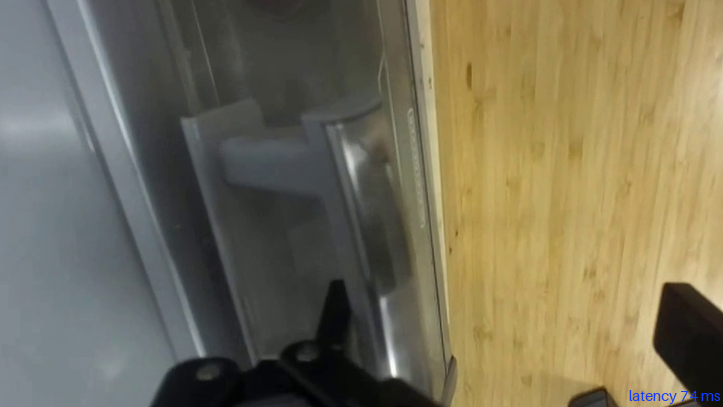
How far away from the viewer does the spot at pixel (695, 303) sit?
Roughly 13.4 cm
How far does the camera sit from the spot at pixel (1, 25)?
Roughly 14.4 cm
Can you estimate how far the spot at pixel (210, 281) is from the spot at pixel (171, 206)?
Roughly 2.8 cm
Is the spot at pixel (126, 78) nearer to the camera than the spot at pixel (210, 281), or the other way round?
The spot at pixel (126, 78)
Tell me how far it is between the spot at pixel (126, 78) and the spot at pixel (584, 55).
Roughly 28.2 cm
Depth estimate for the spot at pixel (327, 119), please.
Roughly 12.6 cm
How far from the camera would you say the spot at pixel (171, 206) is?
Roughly 16.6 cm
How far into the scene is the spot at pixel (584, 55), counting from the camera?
Roughly 34.1 cm
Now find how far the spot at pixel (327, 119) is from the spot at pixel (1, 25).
Roughly 8.5 cm
